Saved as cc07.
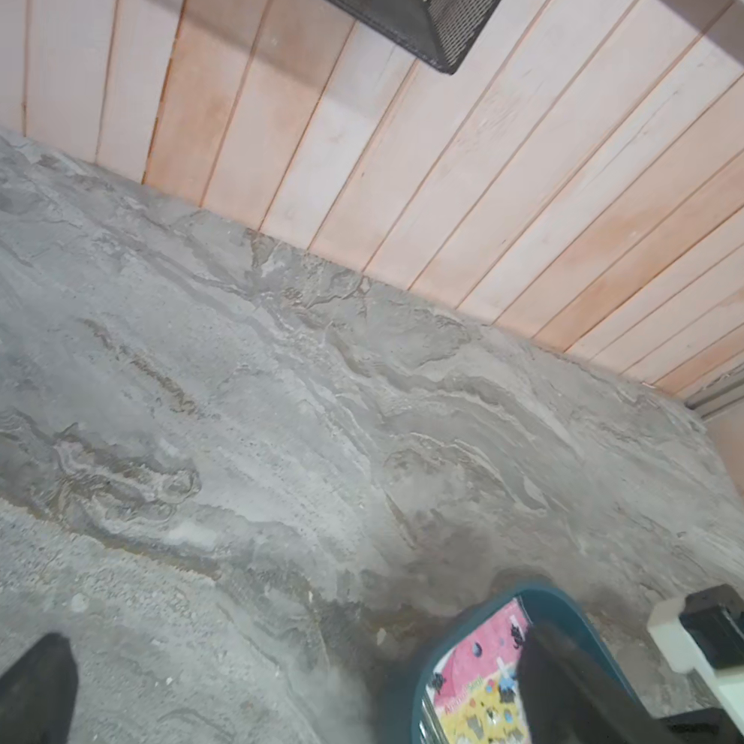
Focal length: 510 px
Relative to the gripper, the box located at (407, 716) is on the right.
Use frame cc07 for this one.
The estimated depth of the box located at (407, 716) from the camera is 30 cm.
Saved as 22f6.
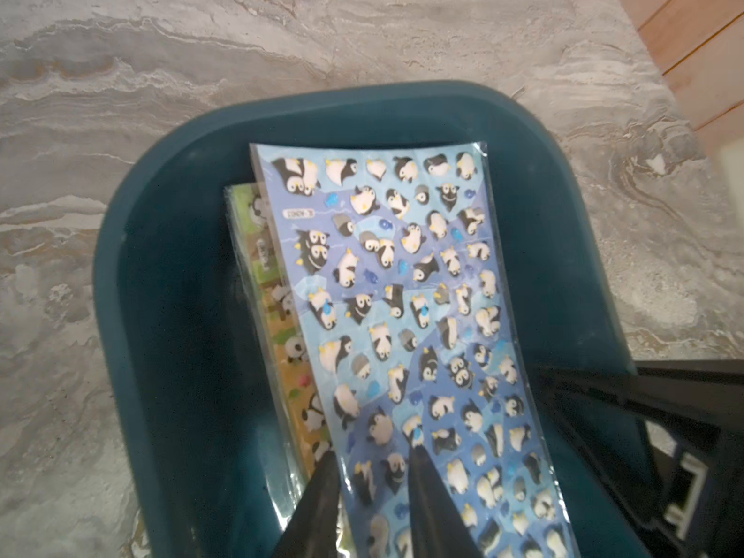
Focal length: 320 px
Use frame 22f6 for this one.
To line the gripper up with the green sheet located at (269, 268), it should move 4 cm to the left and 4 cm up.
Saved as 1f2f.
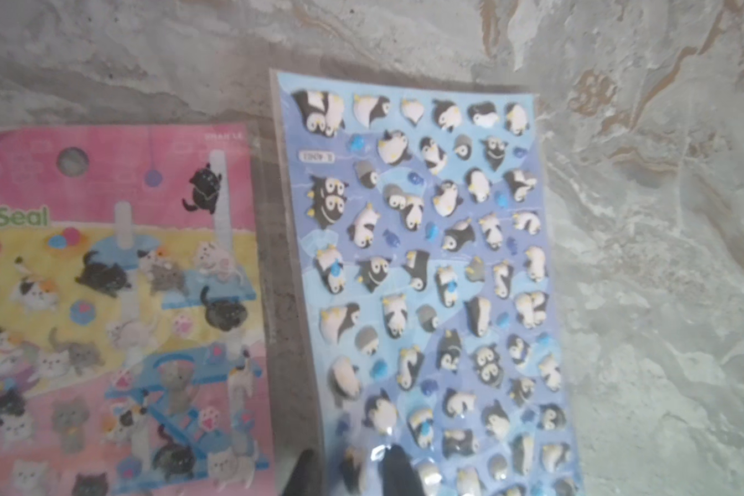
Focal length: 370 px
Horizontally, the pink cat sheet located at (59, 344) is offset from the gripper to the left.
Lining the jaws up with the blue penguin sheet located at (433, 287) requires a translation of 3 cm to the right and 2 cm up.
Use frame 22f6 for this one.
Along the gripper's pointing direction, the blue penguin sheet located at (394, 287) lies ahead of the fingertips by 4 cm.
